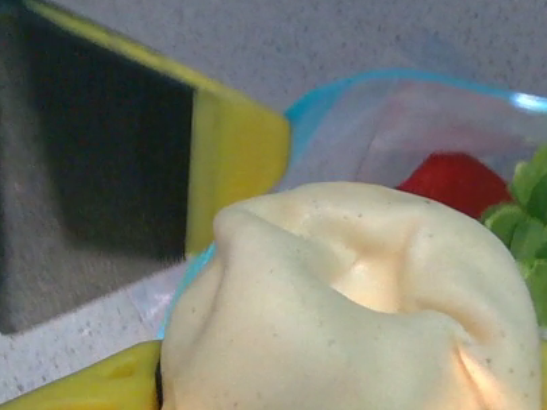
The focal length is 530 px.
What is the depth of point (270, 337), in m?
0.068
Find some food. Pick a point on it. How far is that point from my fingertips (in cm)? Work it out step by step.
Where the fingertips would meet: pixel (346, 376), depth ~ 9.3 cm
Food: pixel (350, 354), depth ~ 6.7 cm
Ahead = object depth - fingertip depth = 6.7 - 9.3 = -2.6 cm
Right of the fingertips ~ 0.0 cm
Down from the fingertips ~ -1.3 cm
Straight-line distance = sqrt(ahead**2 + right**2 + down**2) = sqrt((-2.6)**2 + 0.0**2 + (-1.3)**2) = 2.9 cm
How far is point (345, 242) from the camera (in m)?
0.081
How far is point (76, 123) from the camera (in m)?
0.088
